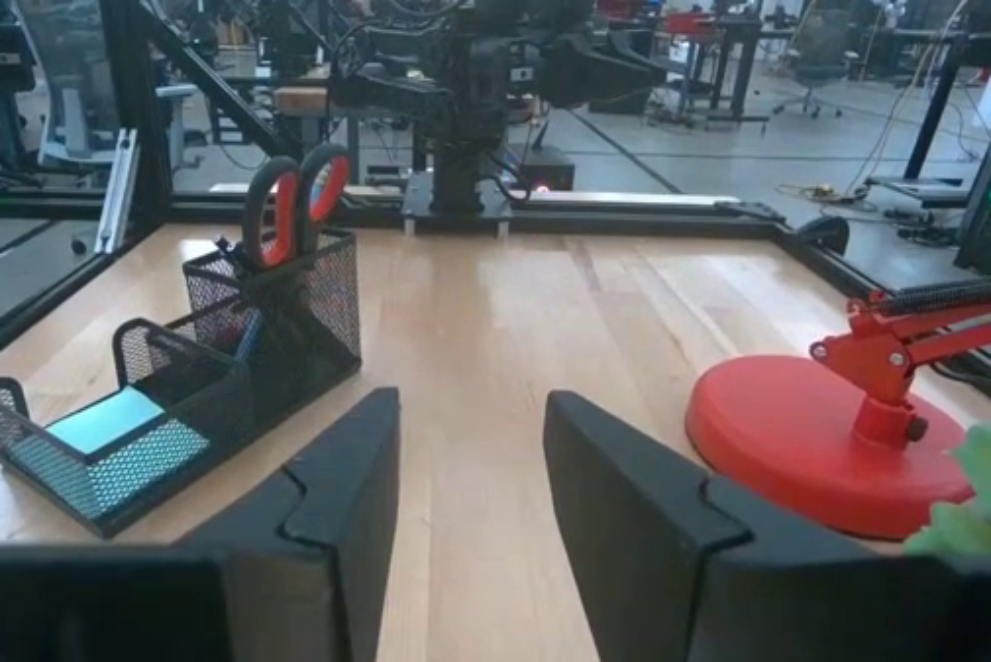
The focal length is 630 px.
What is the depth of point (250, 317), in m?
0.38
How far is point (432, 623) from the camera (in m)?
0.26
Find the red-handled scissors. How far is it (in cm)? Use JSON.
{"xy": [307, 187], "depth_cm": 35.0}
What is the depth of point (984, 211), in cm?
335.2
